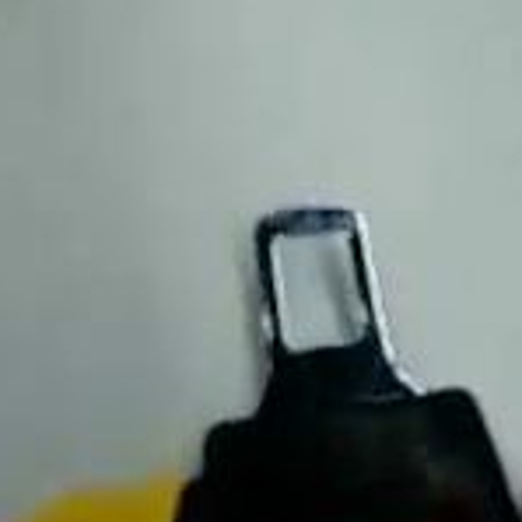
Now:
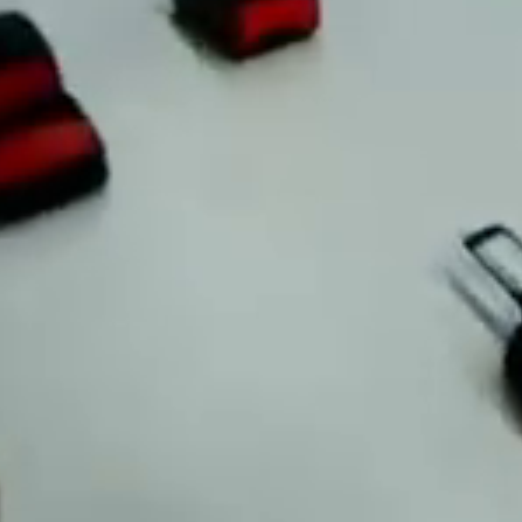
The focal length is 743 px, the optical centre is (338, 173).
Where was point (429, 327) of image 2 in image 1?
[117, 225]
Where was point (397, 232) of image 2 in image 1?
[160, 79]
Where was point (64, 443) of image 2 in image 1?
out of view
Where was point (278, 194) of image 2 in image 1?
[56, 7]
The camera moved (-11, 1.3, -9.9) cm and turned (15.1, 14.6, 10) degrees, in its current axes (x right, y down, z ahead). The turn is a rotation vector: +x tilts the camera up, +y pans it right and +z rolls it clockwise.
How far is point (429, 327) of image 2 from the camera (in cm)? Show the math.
Same point in image 1: (117, 225)
Lens distortion: too large to triangulate
Estimated depth ≈ 23.4 cm
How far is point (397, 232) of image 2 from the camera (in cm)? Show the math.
Same point in image 1: (160, 79)
Lens distortion: too large to triangulate
Estimated depth ≈ 26.4 cm
